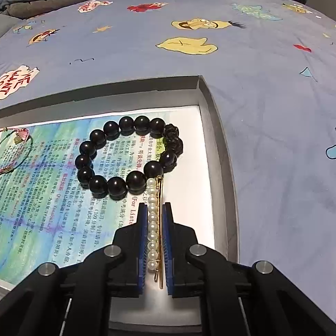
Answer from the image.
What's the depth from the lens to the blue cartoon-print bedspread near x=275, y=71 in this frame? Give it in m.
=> 0.242 m.
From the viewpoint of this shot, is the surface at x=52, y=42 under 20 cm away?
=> No.
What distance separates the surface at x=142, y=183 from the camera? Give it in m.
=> 0.150 m.
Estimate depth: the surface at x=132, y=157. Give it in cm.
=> 17.2 cm.
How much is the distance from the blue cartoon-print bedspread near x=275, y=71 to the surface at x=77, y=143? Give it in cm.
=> 26.7 cm.
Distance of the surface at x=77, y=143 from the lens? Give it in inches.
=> 7.5 in.
